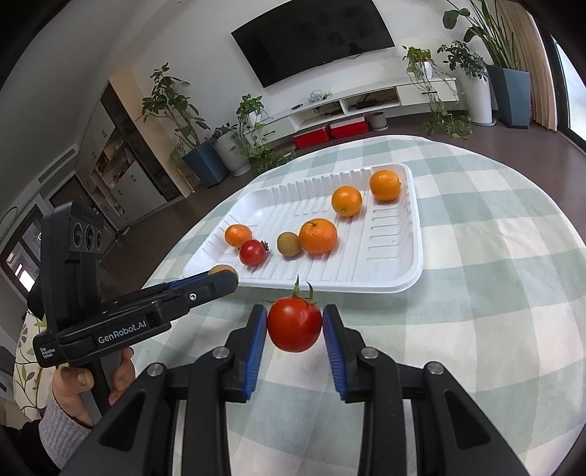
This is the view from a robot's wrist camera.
Who's closer to the camera, the tomato at pixel (294,324) or the point at (208,158)? The tomato at pixel (294,324)
Who's closer to the camera, the tablecloth at pixel (476,293) or the point at (245,99)? The tablecloth at pixel (476,293)
Who's closer to the camera, the point at (192,214) or the point at (351,381)? The point at (351,381)
Who's closer to the camera, the point at (212,141) or the point at (443,97)? The point at (443,97)
How far from the camera would you say the point at (362,205) is? Approx. 23.6 cm
Tell me the distance between the point at (245,99) and the tomato at pixel (294,324). Approx. 209.1 cm
Based on this photo, what's the distance between the tablecloth at pixel (476,293) and the point at (212,141)? Approx. 227.6 cm
